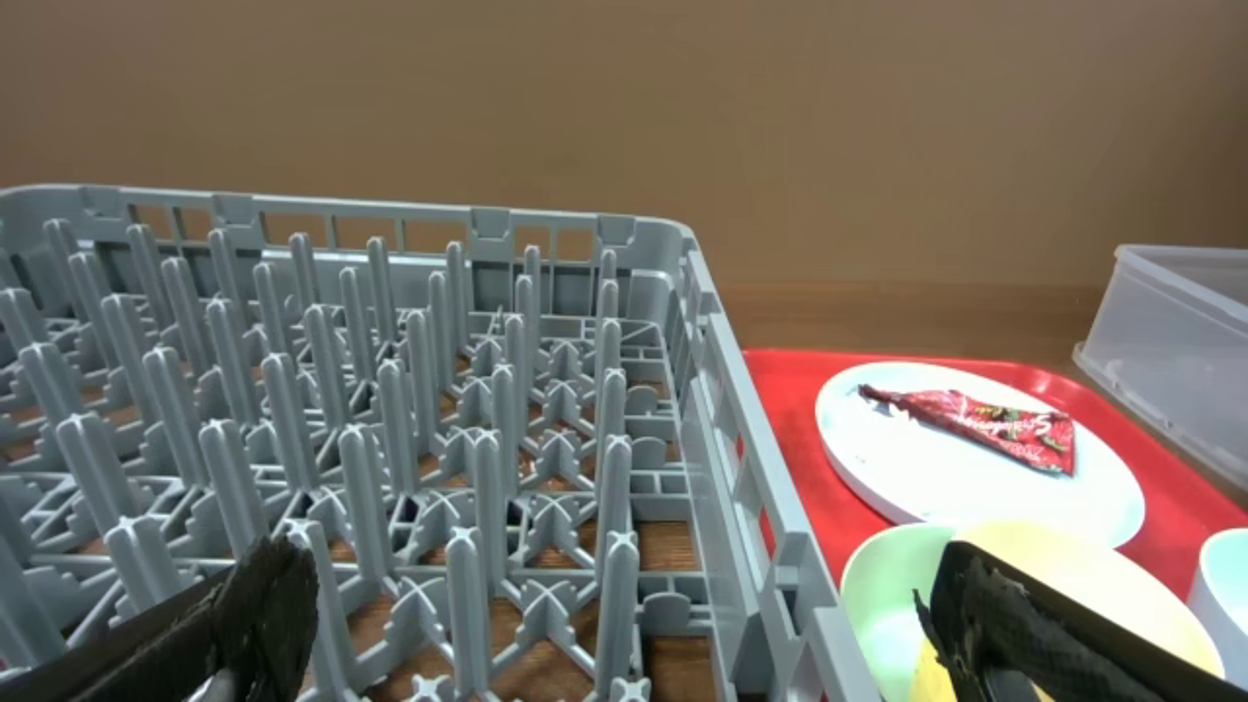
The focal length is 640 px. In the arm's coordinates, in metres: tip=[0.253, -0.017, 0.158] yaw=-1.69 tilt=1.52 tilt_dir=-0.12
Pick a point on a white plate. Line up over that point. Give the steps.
White plate: pixel (925, 476)
Spot straight below the gripper: below the image
Error right in the image ≈ 0.196 m
Error up in the image ≈ 0.231 m
Image right, in the arm's axes = (cos(yaw), sin(yaw)) = (cos(-1.69), sin(-1.69)) = (-0.119, -0.993)
Image up, in the arm's axes = (-sin(yaw), cos(yaw)) = (0.993, -0.119)
Move = error right × image right + error up × image up = 0.196 × (-0.119, -0.993) + 0.231 × (0.993, -0.119) = (0.206, -0.222) m
New position = tip + move = (0.253, -0.017) + (0.206, -0.222) = (0.459, -0.239) m
Distance to move = √(0.206² + (-0.222)²) = 0.303 m
Lined up before moving (within 0.02 m)? 0.303 ≥ 0.02, so no
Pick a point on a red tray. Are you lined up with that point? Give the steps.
Red tray: pixel (1190, 509)
Spot straight below the gripper: below the image
Error right in the image ≈ 0.355 m
Error up in the image ≈ 0.217 m
Image right, in the arm's axes = (cos(yaw), sin(yaw)) = (cos(-1.69), sin(-1.69)) = (-0.119, -0.993)
Image up, in the arm's axes = (-sin(yaw), cos(yaw)) = (0.993, -0.119)
Move = error right × image right + error up × image up = 0.355 × (-0.119, -0.993) + 0.217 × (0.993, -0.119) = (0.173, -0.378) m
New position = tip + move = (0.253, -0.017) + (0.173, -0.378) = (0.426, -0.395) m
Distance to move = √(0.173² + (-0.378)²) = 0.416 m
Lined up (within 0.02 m)? 0.416 ≥ 0.02, so no
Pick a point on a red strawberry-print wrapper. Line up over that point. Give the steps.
Red strawberry-print wrapper: pixel (1028, 435)
Spot straight below the gripper: below the image
Error right in the image ≈ 0.278 m
Error up in the image ≈ 0.267 m
Image right, in the arm's axes = (cos(yaw), sin(yaw)) = (cos(-1.69), sin(-1.69)) = (-0.119, -0.993)
Image up, in the arm's axes = (-sin(yaw), cos(yaw)) = (0.993, -0.119)
Move = error right × image right + error up × image up = 0.278 × (-0.119, -0.993) + 0.267 × (0.993, -0.119) = (0.232, -0.308) m
New position = tip + move = (0.253, -0.017) + (0.232, -0.308) = (0.485, -0.325) m
Distance to move = √(0.232² + (-0.308)²) = 0.386 m
Lined up before moving (within 0.02 m)? 0.386 ≥ 0.02, so no
